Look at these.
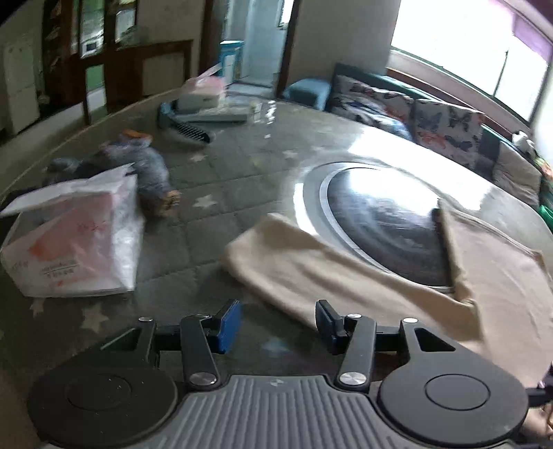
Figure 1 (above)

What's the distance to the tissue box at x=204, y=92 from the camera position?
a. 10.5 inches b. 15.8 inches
b
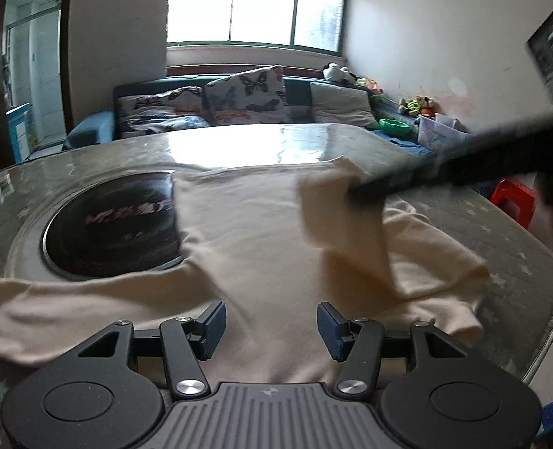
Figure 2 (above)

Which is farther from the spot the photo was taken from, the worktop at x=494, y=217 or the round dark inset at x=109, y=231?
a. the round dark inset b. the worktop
b
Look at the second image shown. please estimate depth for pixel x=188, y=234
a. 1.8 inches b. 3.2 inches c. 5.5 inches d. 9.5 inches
d
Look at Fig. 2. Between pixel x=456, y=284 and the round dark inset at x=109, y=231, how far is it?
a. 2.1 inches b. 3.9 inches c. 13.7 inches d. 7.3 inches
c
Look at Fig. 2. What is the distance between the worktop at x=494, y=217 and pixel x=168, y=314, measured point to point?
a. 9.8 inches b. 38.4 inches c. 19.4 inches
c
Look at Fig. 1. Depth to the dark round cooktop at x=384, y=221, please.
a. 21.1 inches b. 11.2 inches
b
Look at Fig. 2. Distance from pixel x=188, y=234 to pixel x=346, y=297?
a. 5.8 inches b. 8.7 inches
a
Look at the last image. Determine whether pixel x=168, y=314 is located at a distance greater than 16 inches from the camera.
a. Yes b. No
b
